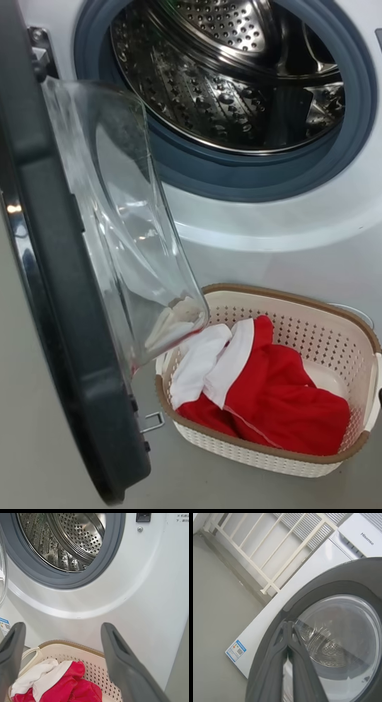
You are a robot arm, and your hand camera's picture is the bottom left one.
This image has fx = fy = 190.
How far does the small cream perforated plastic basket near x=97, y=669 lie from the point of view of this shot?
~540 mm
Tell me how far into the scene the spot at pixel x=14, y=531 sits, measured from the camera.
~505 mm
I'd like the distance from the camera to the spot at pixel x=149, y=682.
~74 mm
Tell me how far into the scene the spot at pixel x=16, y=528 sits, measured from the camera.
~511 mm
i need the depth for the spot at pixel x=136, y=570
~381 mm
